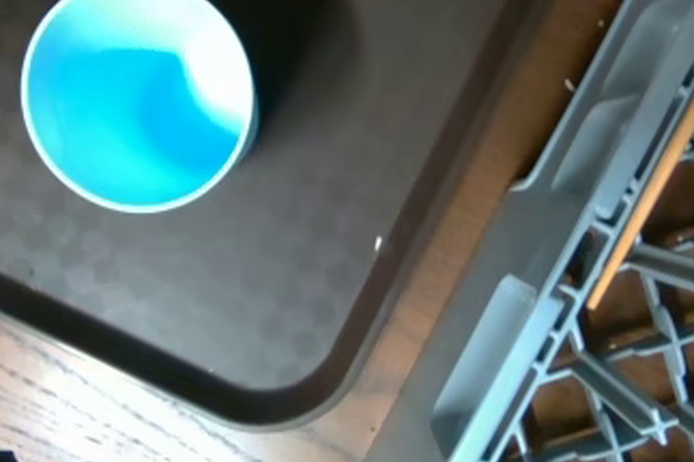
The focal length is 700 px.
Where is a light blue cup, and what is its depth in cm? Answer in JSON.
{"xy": [138, 87], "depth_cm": 27.3}
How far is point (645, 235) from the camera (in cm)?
31.5
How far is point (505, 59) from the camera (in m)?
0.31
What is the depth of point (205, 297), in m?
0.32
